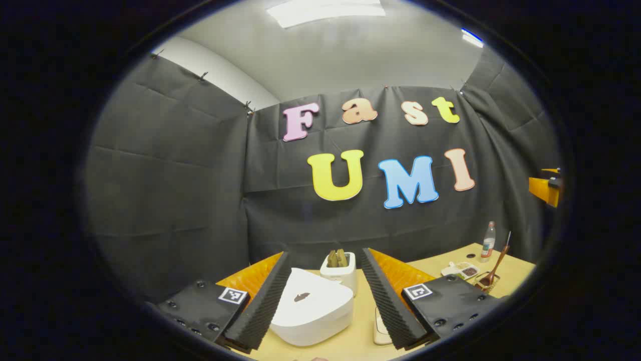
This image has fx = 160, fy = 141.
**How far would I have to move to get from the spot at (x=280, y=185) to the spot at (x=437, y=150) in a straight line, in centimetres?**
That's roughly 106.3 cm.

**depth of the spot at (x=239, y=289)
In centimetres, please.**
About 7.2 cm.

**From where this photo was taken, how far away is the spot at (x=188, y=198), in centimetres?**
66.2 cm.

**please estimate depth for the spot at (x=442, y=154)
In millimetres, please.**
It's about 775 mm away.

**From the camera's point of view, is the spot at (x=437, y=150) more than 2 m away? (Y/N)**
N

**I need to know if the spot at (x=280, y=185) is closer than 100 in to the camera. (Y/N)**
Y

